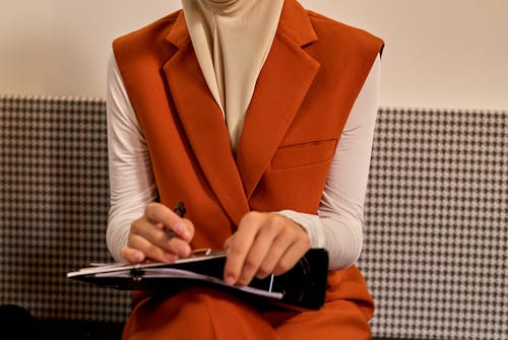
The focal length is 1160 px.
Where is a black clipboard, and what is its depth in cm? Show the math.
Location: (211, 275)
Opposite edges: (69, 273), (325, 283)
Span in the image = √((325 - 69)² + (283 - 273)²) = 256 px
Real span ≈ 34.3 cm
Distance from the camera = focal length · real span / span in the image = 1160 · 34.3 / 256 = 155.4 cm
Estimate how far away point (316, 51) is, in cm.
178.2
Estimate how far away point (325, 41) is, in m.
1.790
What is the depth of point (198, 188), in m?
1.736
